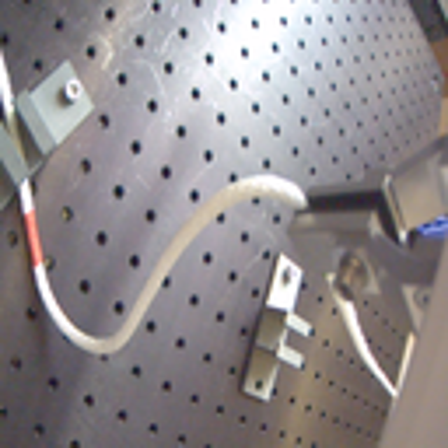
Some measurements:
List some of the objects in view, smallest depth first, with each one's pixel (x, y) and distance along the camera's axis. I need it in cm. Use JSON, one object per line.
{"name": "metal bracket with pegs", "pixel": [57, 106], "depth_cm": 18.8}
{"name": "metal bracket with pegs", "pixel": [278, 320], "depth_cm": 28.4}

